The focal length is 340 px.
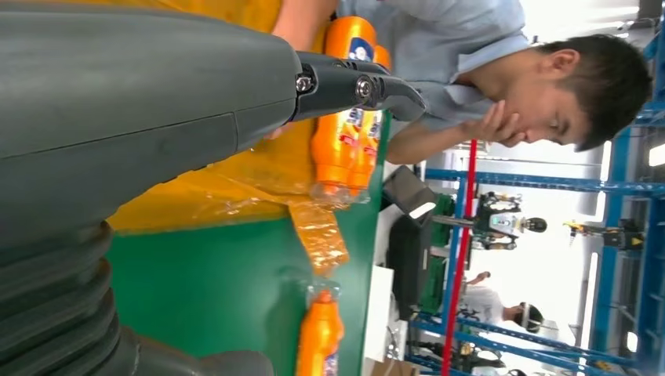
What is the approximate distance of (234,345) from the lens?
454mm
